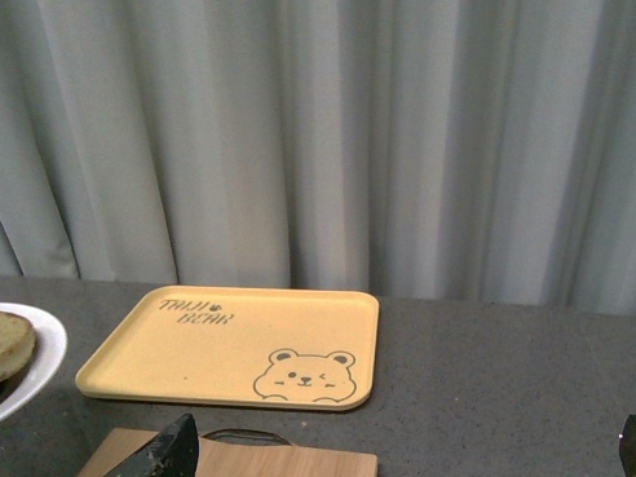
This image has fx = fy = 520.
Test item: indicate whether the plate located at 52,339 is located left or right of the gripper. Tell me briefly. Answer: Hmm, left.
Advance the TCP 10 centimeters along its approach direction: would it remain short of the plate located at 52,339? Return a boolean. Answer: true
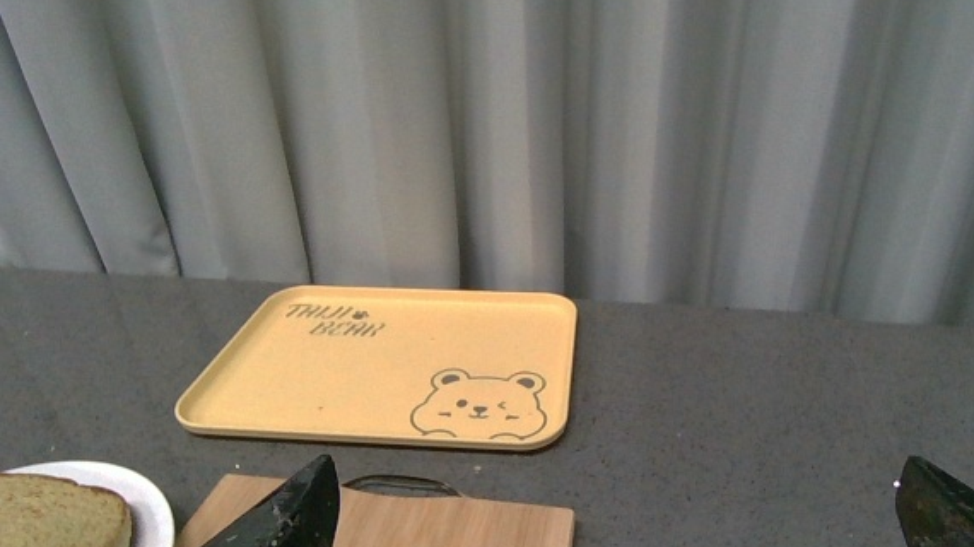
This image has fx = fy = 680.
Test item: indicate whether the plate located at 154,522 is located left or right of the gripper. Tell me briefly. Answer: Hmm, left.
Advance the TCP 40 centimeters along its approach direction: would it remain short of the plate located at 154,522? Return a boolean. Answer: false
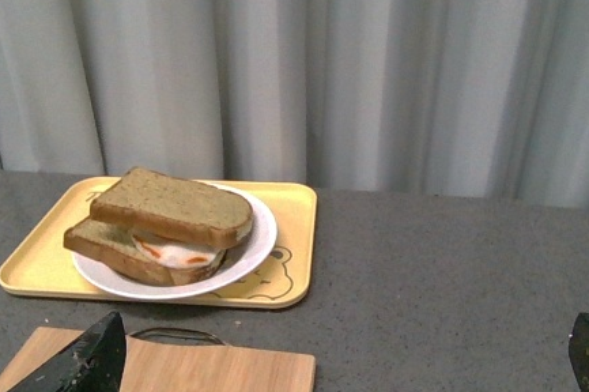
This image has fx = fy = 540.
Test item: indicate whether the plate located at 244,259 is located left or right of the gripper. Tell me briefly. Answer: Hmm, left.
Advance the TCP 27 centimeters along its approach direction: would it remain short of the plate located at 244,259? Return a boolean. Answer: true
